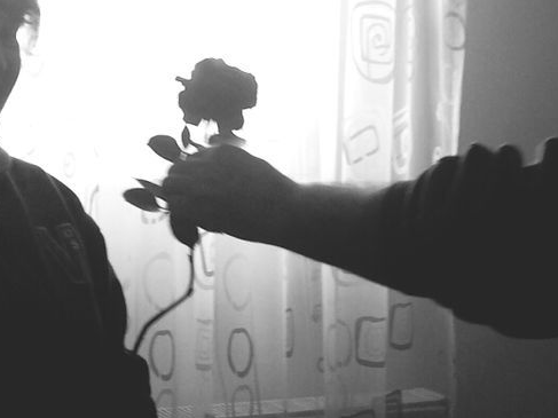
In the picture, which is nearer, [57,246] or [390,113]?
[57,246]

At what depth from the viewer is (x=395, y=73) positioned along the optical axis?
7.01 feet

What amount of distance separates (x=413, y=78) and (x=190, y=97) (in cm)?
120

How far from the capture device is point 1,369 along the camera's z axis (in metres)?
1.15

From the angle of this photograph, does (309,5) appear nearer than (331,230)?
No

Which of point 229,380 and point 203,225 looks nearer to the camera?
point 203,225

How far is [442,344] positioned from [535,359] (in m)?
0.38

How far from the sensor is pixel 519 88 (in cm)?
250

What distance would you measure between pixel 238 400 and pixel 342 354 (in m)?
0.20

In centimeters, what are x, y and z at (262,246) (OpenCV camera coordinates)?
(-3, 7, 209)

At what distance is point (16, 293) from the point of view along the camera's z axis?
3.89 feet

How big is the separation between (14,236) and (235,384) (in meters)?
0.88

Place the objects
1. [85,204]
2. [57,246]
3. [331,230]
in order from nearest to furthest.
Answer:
[331,230], [57,246], [85,204]

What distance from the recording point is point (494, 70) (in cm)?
248

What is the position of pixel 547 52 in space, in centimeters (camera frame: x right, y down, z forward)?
(61, -35, 252)

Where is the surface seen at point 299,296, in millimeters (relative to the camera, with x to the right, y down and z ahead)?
(39, 156, 2078)

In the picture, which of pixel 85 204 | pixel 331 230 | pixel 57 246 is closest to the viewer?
pixel 331 230

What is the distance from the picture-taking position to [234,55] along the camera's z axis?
2.03m

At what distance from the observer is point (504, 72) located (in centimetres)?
249

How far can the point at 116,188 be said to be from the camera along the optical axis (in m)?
2.00

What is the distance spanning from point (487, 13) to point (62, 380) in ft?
5.15

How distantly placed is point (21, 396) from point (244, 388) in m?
0.91

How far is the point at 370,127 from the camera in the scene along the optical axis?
6.93ft
